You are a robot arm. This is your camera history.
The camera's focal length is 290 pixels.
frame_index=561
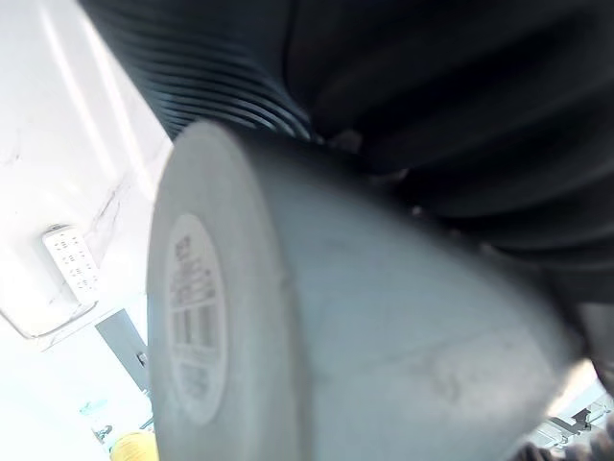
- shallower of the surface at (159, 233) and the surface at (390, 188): The surface at (390, 188).
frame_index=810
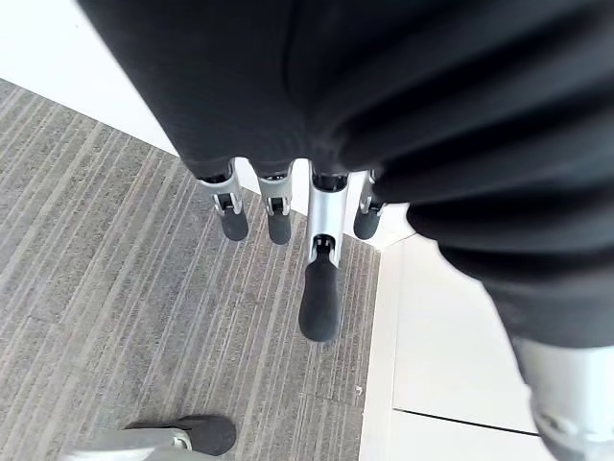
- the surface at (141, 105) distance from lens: 0.561 m.
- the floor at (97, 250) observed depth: 0.548 m.
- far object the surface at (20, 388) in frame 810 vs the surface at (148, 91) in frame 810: The surface at (20, 388) in frame 810.
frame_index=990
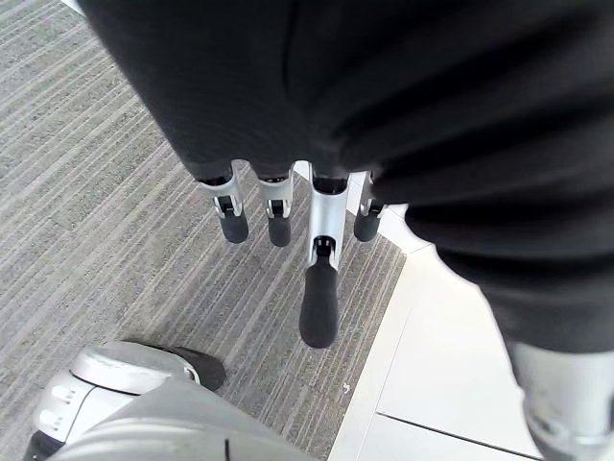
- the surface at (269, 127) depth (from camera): 0.072 m.
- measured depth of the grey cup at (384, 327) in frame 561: 0.055 m.
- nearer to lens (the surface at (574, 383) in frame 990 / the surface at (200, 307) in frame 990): The surface at (574, 383) in frame 990.
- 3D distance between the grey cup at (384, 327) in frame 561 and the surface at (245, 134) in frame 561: 0.047 m.
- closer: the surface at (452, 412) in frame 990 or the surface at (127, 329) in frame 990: The surface at (452, 412) in frame 990.
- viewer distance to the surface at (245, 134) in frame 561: 0.060 m.
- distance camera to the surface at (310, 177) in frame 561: 0.060 m.
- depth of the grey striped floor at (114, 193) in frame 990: 0.566 m.
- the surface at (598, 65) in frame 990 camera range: 0.039 m.
